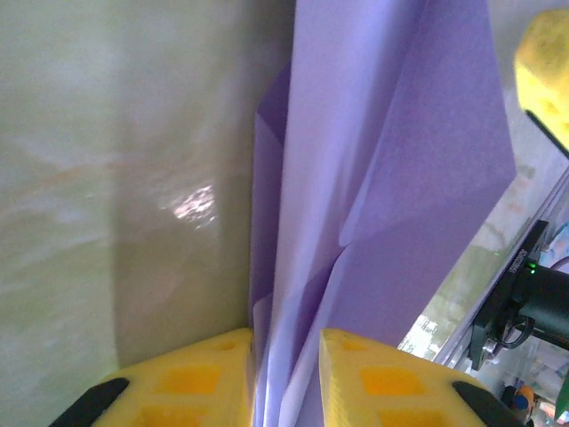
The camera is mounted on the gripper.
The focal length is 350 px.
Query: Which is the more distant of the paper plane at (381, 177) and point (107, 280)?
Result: the paper plane at (381, 177)
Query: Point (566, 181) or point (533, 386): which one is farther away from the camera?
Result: point (533, 386)
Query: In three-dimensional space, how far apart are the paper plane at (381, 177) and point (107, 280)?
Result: 7.9 centimeters
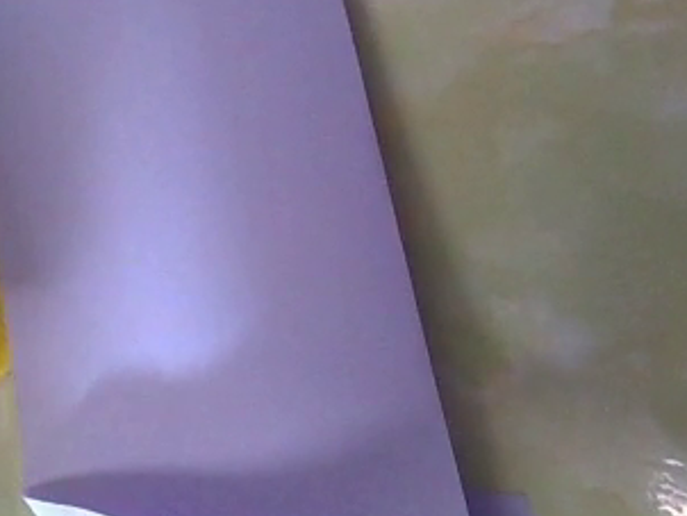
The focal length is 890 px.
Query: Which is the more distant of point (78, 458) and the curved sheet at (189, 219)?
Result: point (78, 458)
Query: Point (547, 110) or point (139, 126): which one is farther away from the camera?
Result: point (139, 126)
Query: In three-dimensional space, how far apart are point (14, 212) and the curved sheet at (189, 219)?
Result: 5.4 centimeters
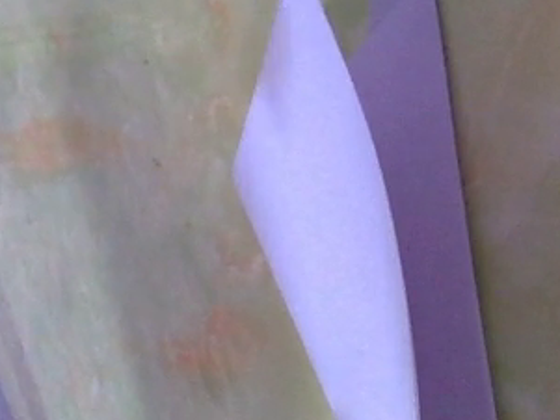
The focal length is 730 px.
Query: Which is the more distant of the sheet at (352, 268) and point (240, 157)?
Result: point (240, 157)
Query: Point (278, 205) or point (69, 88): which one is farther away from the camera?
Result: point (69, 88)
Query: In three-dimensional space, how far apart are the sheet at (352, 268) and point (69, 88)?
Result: 17.1 centimeters
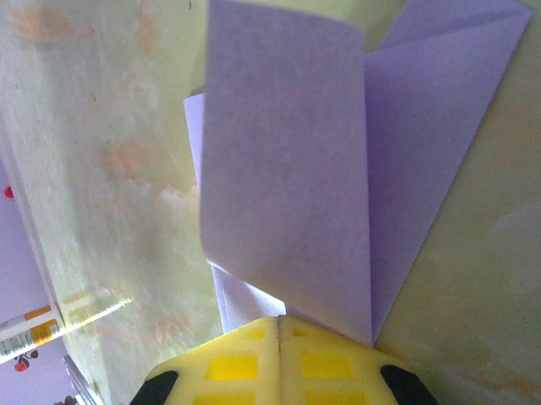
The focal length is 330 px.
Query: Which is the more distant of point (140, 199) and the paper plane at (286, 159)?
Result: point (140, 199)
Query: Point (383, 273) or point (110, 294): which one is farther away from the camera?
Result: point (110, 294)
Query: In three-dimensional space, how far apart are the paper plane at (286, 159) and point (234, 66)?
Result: 2.0 centimeters
